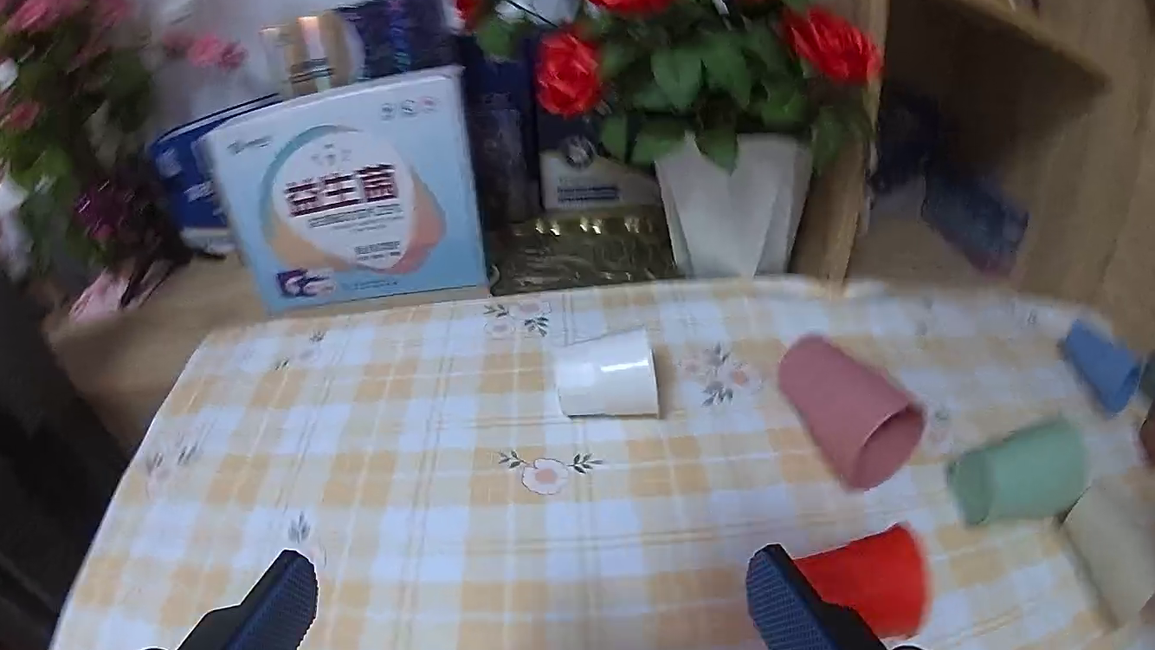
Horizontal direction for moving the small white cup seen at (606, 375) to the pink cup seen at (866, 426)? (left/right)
right
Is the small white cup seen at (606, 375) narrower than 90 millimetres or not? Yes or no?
Yes.
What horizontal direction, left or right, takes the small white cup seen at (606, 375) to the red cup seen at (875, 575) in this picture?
right
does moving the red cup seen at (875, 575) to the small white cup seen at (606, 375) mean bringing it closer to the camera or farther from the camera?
farther
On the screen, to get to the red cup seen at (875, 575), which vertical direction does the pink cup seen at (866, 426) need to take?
down
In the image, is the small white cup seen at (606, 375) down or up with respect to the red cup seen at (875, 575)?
up
